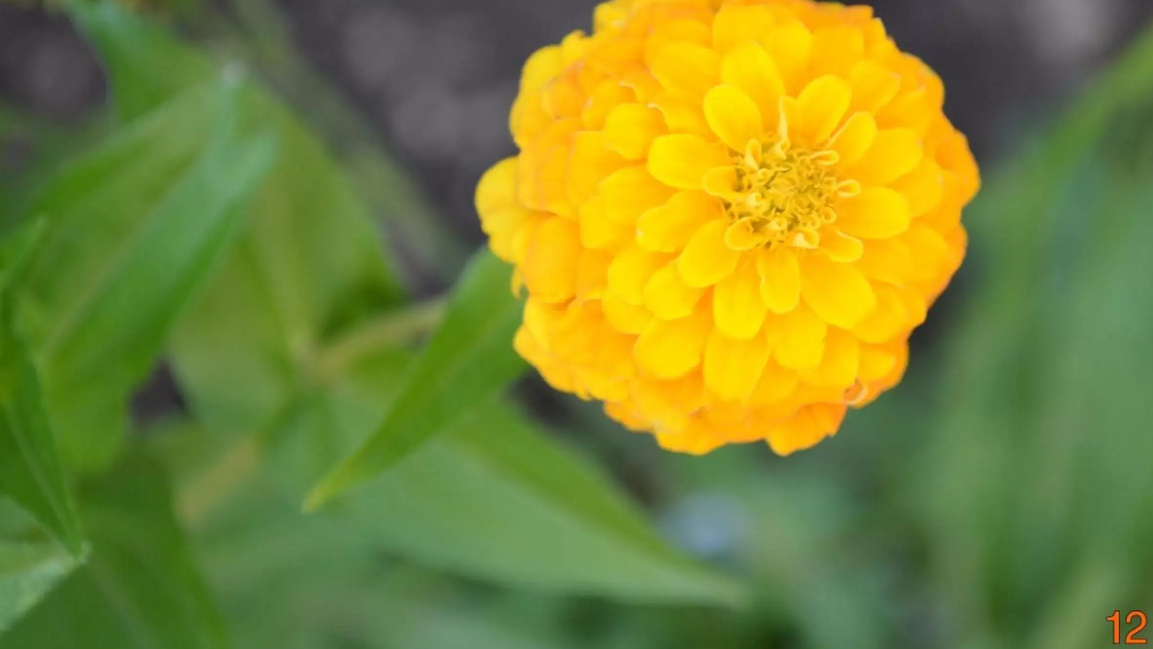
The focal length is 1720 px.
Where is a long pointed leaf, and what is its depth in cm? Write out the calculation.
Position in the image: (441, 376)
Opposite edges: (315, 508), (508, 268)
Apparent size = √((508 − 315)² + (508 − 268)²) = 308 px
True size ≈ 4.0 cm
Depth = focal length × true size ÷ apparent size = 1720 × 4.0 ÷ 308 = 22.3 cm
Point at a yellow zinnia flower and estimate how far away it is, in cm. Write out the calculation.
Position in the image: (727, 208)
Opposite edges: (600, 396), (864, 10)
Apparent size = √((864 − 600)² + (396 − 10)²) = 468 px
True size ≈ 5.6 cm
Depth = focal length × true size ÷ apparent size = 1720 × 5.6 ÷ 468 = 20.6 cm
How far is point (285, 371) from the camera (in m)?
0.27
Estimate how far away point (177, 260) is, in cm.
24.6
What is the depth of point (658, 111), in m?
0.20
